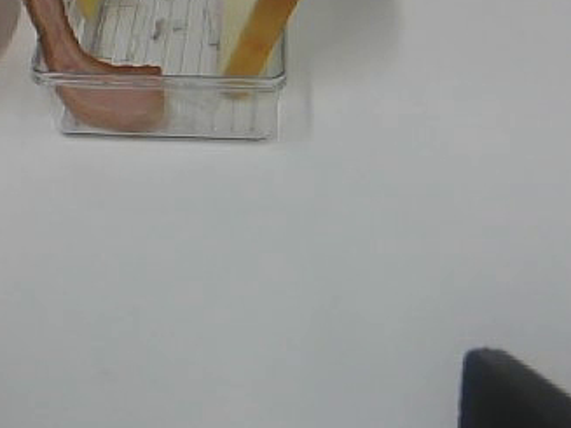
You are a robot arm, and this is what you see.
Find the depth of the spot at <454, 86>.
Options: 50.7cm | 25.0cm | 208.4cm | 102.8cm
50.7cm
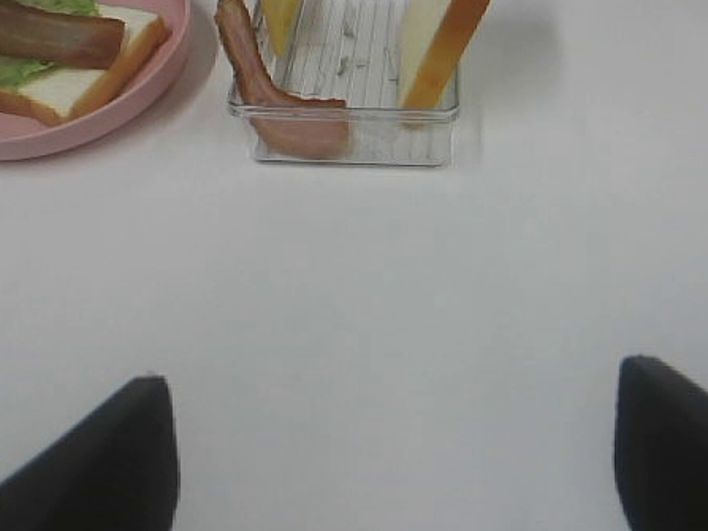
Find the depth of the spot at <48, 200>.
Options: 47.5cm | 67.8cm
47.5cm
